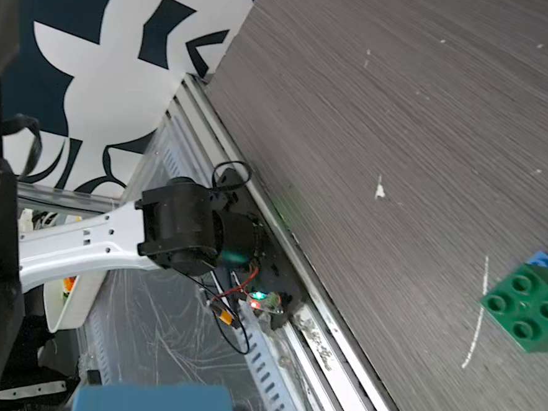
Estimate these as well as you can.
Pixel x=415, y=323 has a depth from the camera of 15.3 inches.
Pixel x=409, y=374 is at a depth of 15.2 inches.
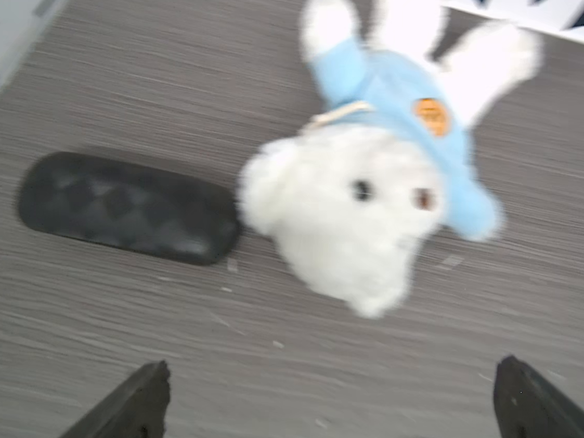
Pixel x=204, y=204 has a depth from the camera of 10.8 inches.
The black case seen at x=128, y=209 is at a depth of 10.4 inches.
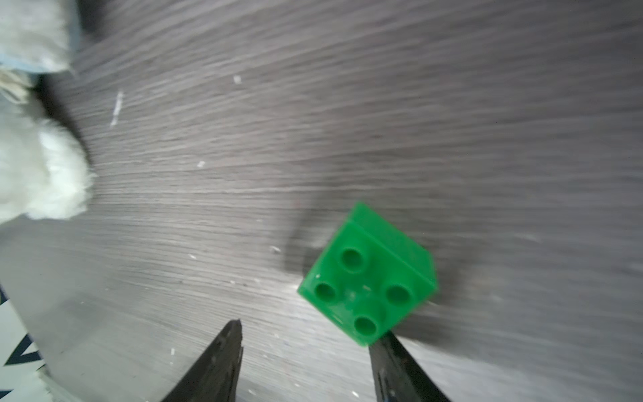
The single green brick seen at x=369, y=278 has a depth from the camera of 2.8 inches.
Pixel x=376, y=64 is at a depth of 2.8 inches.
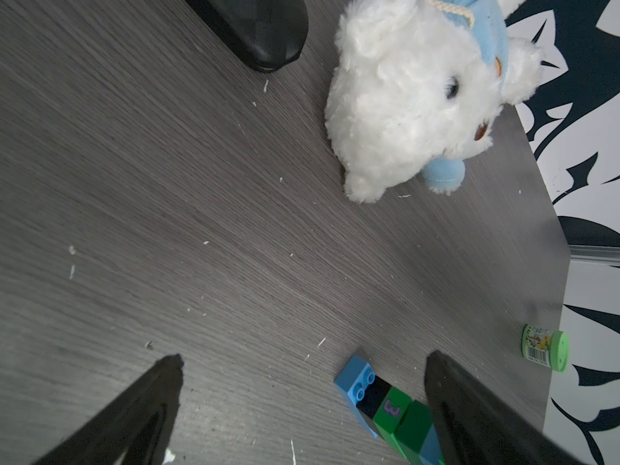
The blue brick seen at x=357, y=383 has a depth from the camera of 9.2 inches.
Pixel x=429, y=129 is at a depth of 6.7 inches.
